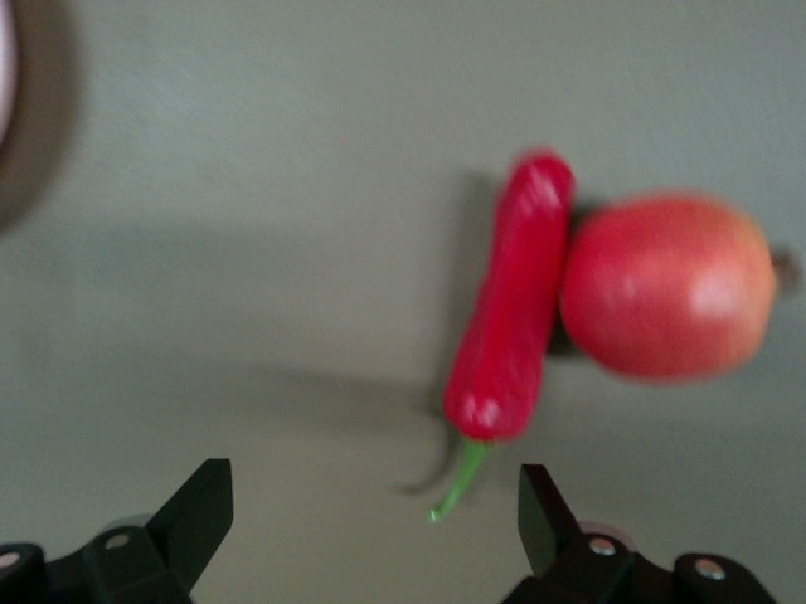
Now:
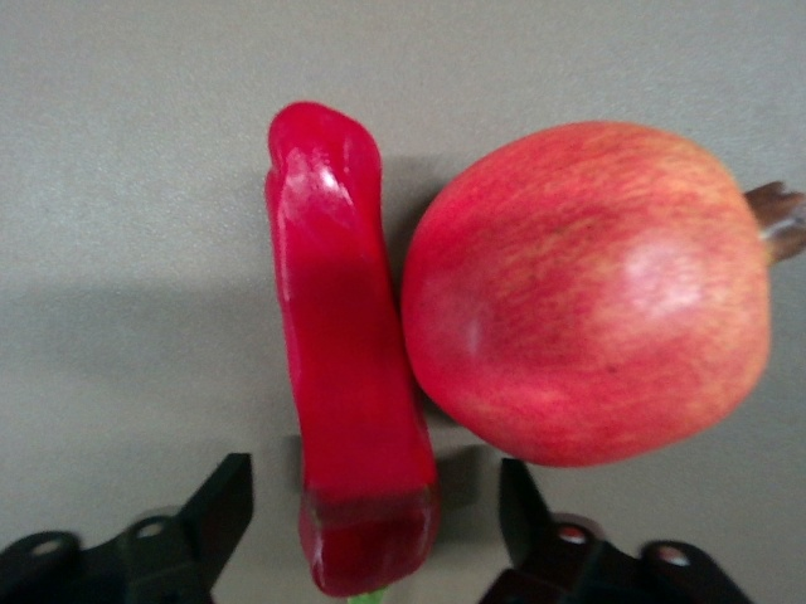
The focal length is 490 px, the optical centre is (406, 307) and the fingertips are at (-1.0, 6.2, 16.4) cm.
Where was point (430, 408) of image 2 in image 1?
[554, 347]
